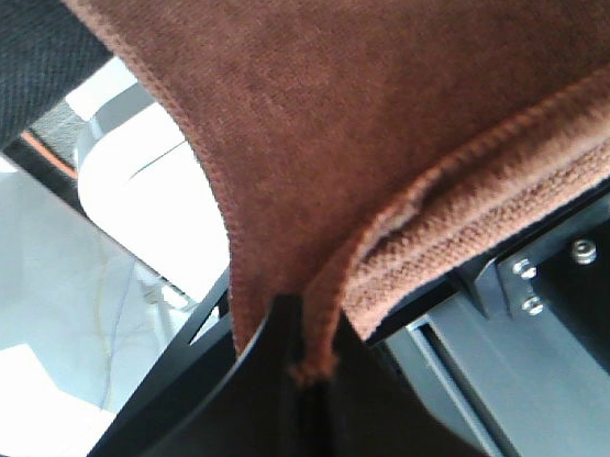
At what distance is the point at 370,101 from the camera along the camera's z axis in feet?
0.440

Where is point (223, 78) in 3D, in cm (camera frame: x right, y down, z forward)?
(-2.0, -3.8, 13.4)

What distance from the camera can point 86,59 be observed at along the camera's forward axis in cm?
15.8

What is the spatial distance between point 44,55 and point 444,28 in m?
0.109

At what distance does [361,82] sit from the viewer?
13.4 centimetres

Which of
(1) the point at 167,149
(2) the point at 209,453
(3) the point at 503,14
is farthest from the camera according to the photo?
(1) the point at 167,149

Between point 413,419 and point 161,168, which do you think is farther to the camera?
point 161,168

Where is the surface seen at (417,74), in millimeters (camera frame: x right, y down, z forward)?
(28, -38, 133)

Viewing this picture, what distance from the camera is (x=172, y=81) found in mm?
133

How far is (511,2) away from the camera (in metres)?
0.130

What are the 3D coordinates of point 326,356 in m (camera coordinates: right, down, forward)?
(0.004, 0.021, 0.092)

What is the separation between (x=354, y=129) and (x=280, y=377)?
0.070 meters

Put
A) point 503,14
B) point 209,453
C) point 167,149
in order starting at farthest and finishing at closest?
point 167,149, point 503,14, point 209,453

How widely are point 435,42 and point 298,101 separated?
0.037 metres

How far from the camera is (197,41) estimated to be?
0.435 feet

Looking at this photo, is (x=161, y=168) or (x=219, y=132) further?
(x=161, y=168)

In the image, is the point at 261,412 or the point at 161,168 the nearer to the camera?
the point at 261,412

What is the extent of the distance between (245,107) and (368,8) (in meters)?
0.039

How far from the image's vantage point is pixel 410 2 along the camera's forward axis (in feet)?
0.434

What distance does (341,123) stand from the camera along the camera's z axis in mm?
135

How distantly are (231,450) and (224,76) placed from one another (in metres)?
0.094

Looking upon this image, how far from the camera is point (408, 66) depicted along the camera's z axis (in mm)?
133

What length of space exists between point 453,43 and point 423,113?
0.062 ft
